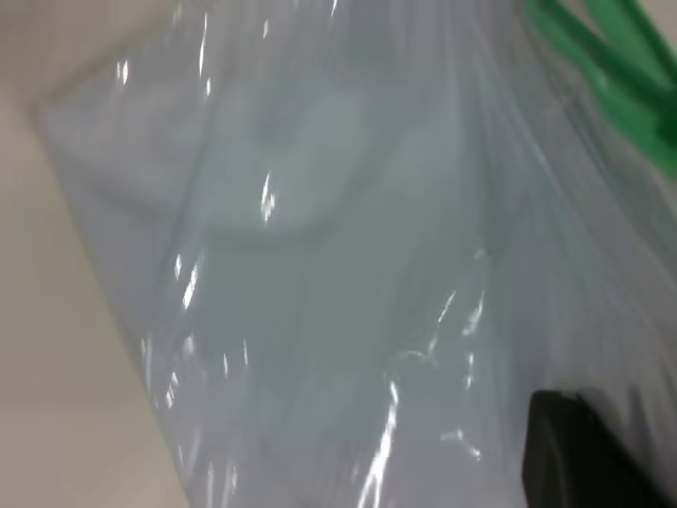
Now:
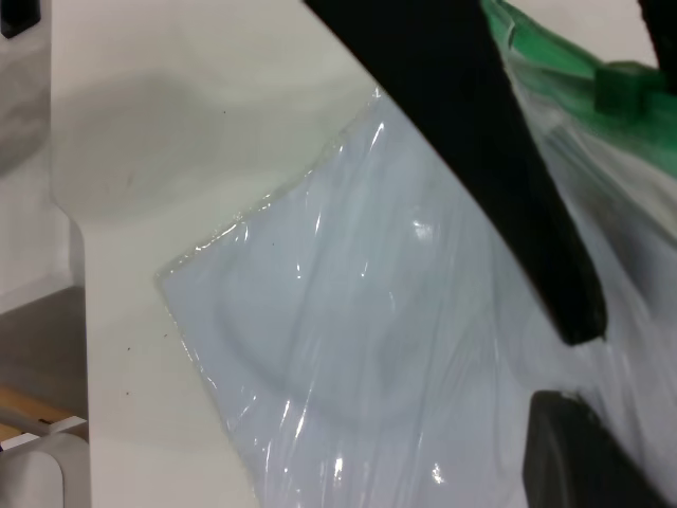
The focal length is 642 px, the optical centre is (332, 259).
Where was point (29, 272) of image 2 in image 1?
out of view
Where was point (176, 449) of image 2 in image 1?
[86, 409]
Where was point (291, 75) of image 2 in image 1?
out of view
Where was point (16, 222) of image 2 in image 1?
out of view
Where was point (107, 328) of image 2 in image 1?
out of view
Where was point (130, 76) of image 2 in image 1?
out of view
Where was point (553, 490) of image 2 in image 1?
on the gripper
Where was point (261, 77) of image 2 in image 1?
out of view
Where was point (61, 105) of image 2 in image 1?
out of view
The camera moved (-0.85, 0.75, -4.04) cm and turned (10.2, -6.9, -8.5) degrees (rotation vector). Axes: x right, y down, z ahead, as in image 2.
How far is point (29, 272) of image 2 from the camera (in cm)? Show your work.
In image 1: out of view, so can't triangulate
Depth ≈ 90.0 cm
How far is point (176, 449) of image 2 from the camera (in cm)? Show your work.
In image 1: (86, 409)
Lens distortion: small
Without the rotation = (86, 409) rotated by (-10.2, 6.9, 8.5) degrees = (133, 493)
Disparity in y = 493 - 449 = 44 px
Pixels from centre = 493 - 259 = 234 px
Depth = (focal length × move down - pixels from centre × move ahead) / disparity = (642 × 0.75 - 234 × (-4.04)) / 44 = (481.5 - (-945.36)) / 44 = 1426.86 / 44 = 32.4 cm
